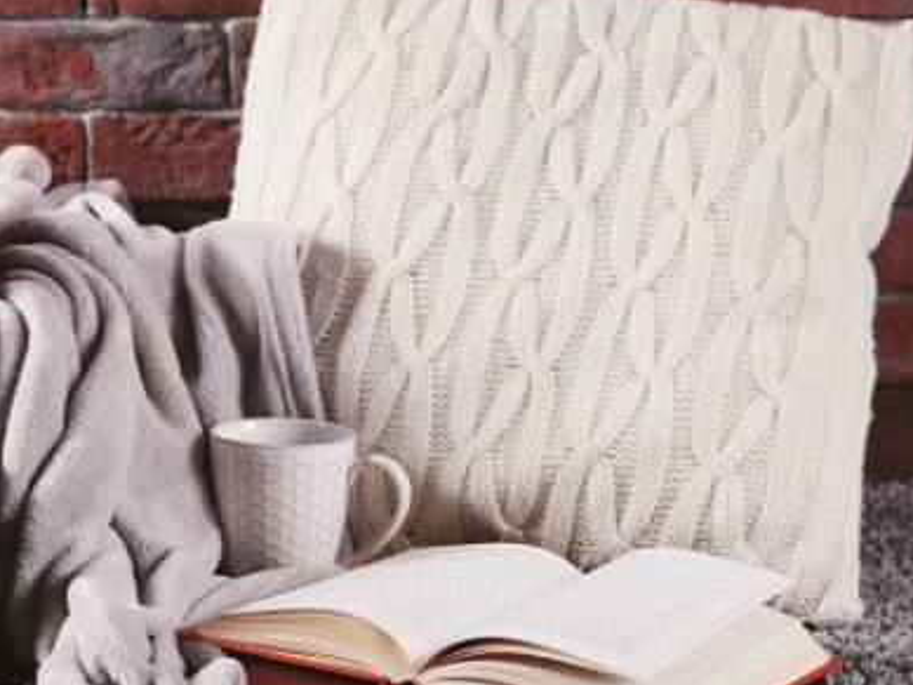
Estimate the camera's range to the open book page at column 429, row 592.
approximately 3.4ft
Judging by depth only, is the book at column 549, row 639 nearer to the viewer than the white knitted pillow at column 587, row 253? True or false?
true
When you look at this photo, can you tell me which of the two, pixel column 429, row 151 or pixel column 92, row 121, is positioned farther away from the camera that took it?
pixel column 92, row 121
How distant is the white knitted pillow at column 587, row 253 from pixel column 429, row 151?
approximately 0.4ft
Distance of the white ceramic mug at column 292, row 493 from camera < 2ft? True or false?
false
